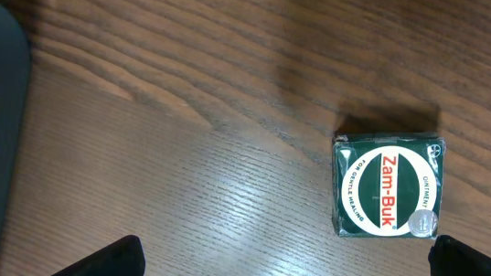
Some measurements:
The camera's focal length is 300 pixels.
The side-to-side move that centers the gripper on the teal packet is 0.061 m to the right.
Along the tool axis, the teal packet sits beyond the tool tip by 0.080 m.
